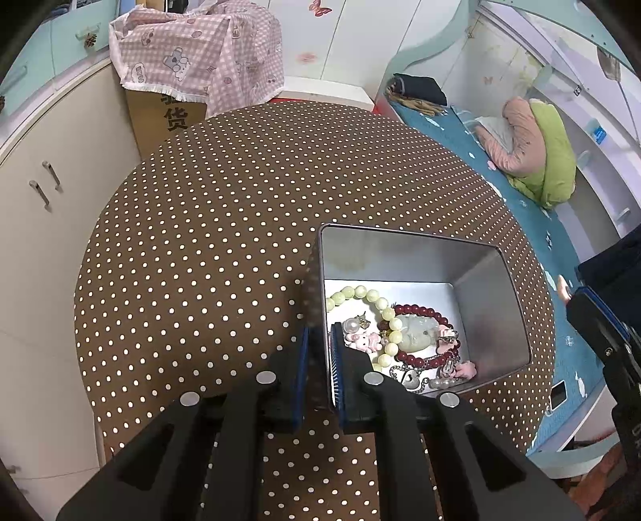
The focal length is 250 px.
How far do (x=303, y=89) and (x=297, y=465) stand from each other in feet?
4.788

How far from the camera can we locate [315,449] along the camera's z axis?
0.131m

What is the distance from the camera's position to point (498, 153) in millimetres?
1047

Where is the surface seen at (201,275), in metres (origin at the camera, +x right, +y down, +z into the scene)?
(-0.091, 0.005, 0.172)

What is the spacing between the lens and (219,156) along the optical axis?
0.239 meters

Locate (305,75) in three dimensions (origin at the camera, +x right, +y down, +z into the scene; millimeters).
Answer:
(-98, -1200, 1192)

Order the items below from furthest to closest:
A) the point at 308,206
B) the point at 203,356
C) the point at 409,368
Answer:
the point at 308,206
the point at 409,368
the point at 203,356

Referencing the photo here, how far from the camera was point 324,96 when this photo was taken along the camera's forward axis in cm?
109.2

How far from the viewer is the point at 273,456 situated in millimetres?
123

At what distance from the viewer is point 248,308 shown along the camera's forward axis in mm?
169

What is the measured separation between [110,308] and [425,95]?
1.593 metres

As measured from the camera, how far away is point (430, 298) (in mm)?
202

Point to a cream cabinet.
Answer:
(36, 225)

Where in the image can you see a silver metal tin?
[493, 313]

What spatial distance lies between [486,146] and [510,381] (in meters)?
1.503

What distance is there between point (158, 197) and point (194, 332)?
14.3cm

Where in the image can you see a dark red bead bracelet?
[421,313]

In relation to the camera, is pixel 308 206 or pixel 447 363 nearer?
pixel 447 363

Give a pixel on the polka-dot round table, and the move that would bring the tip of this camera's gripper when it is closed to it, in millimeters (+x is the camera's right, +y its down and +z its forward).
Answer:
(224, 225), offset (-82, -72, 68)

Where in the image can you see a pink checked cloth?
(192, 68)

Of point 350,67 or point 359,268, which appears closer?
point 359,268

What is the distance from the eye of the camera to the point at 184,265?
0.568ft

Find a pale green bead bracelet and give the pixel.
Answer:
(360,293)
